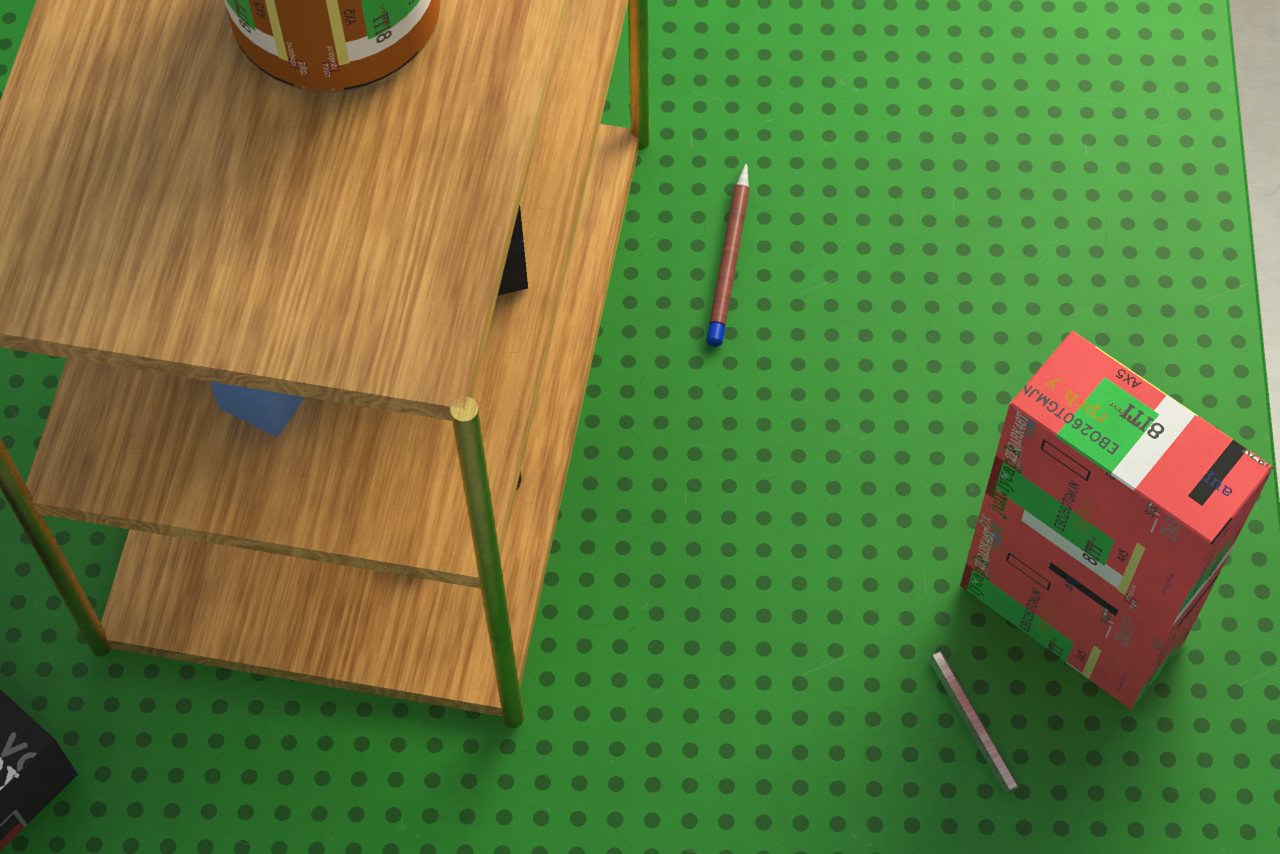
What's the range from the camera to pixel (222,23)?
87.4 centimeters
Camera-to-box near (1107,518) range?
95.0 centimeters
Depth estimate for the pen near (728,261), please.
115.9 centimeters
Does the camera see pixel (572,1) at a greater distance than pixel (1037,6)? True or false?
false
Tell me the distance from the viewpoint to pixel (620,88).
121.2 centimeters
If I'm looking through this camera, how far away is pixel (100,606)?
109.2 centimeters
What's the z-distance of pixel (298,721) from the camera?
106.8 centimeters
Where along the depth axis is pixel (737,216), counting from the camera?
117.0 centimeters
